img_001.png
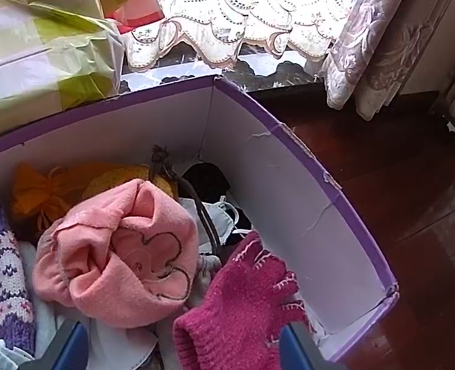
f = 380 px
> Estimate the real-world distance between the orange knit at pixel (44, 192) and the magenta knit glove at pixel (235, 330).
That's roughly 18 centimetres.
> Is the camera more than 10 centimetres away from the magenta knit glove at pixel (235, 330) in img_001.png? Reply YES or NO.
YES
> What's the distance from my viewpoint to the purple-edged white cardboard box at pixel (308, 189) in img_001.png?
Roughly 30 centimetres from the viewpoint.
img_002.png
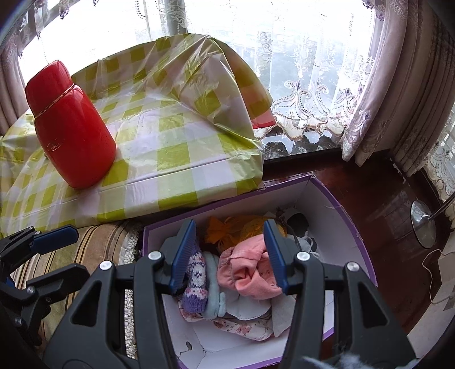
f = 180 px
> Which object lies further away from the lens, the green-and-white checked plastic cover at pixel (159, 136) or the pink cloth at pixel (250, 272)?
Probably the green-and-white checked plastic cover.
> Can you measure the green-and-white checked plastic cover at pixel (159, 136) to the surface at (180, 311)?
Estimated: 33 centimetres.
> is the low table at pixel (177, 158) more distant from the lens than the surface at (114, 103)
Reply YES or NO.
NO
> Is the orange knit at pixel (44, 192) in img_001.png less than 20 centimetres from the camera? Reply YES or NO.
NO
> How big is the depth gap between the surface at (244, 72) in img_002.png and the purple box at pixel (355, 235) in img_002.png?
Estimated 16 centimetres.
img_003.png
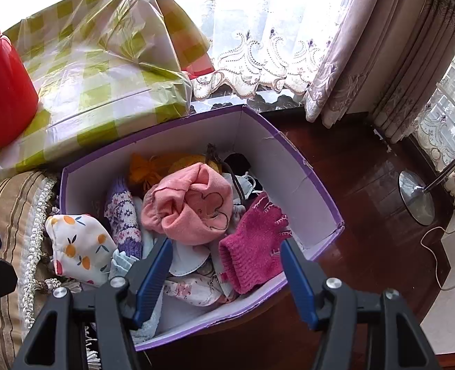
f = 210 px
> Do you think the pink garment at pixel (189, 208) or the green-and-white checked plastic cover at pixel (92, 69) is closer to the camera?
The pink garment.
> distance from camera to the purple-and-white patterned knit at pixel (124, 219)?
About 24 centimetres.
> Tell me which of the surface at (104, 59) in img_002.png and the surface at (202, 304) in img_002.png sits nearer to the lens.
Going with the surface at (202, 304) in img_002.png.
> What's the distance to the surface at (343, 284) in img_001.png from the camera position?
It's 29 centimetres away.
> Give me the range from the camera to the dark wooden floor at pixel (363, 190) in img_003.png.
Estimated at 108 centimetres.
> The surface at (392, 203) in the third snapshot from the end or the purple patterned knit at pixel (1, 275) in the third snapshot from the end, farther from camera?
The farther one is the surface at (392, 203) in the third snapshot from the end.
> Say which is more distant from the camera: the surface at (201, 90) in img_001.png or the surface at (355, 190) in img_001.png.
The surface at (355, 190) in img_001.png is more distant.
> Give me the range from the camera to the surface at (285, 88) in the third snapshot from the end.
119 centimetres from the camera.
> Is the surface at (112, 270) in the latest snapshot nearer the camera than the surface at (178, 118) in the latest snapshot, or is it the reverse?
That's the surface at (112, 270) in the latest snapshot.
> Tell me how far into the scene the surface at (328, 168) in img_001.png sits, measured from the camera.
Its depth is about 118 centimetres.
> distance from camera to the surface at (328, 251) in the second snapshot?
Approximately 28 centimetres.
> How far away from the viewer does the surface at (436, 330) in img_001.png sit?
Depth: 92 centimetres.
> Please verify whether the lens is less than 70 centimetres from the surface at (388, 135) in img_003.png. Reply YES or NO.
NO
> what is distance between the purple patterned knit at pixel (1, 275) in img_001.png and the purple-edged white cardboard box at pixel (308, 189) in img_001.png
Approximately 24 centimetres.
